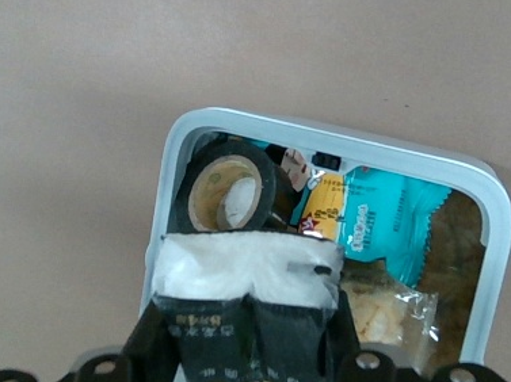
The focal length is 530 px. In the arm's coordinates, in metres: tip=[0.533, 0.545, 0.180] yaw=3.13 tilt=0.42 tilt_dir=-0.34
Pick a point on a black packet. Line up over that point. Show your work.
Black packet: at (251, 342)
Going straight down, the gripper lands at: (248, 317)
Error right in the picture ≈ 0.012 m
Error up in the picture ≈ 0.002 m
Picture right, in the arm's axes = (cos(yaw), sin(yaw)) = (cos(3.13), sin(3.13)) = (-1.000, 0.012)
Picture up, in the arm's axes = (-sin(yaw), cos(yaw)) = (-0.012, -1.000)
Move = error right × picture right + error up × picture up = 0.012 × (-1.000, 0.012) + 0.002 × (-0.012, -1.000) = (-0.012, -0.002) m
Target = tip + move = (0.533, 0.545) + (-0.012, -0.002) = (0.521, 0.543) m
Length of the move = √((-0.012)² + (-0.002)²) = 0.012 m
Lined up already (within 0.02 m)? 0.012 < 0.02, so yes
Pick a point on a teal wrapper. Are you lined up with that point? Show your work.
Teal wrapper: at (382, 214)
Going straight down, the gripper lands at: (248, 317)
Error right in the picture ≈ 0.028 m
Error up in the picture ≈ 0.023 m
Picture right, in the arm's axes = (cos(yaw), sin(yaw)) = (cos(3.13), sin(3.13)) = (-1.000, 0.012)
Picture up, in the arm's axes = (-sin(yaw), cos(yaw)) = (-0.012, -1.000)
Move = error right × picture right + error up × picture up = 0.028 × (-1.000, 0.012) + 0.023 × (-0.012, -1.000) = (-0.028, -0.023) m
Target = tip + move = (0.533, 0.545) + (-0.028, -0.023) = (0.505, 0.522) m
Length of the move = √((-0.028)² + (-0.023)²) = 0.036 m
Lined up (within 0.02 m)? 0.036 ≥ 0.02, so no
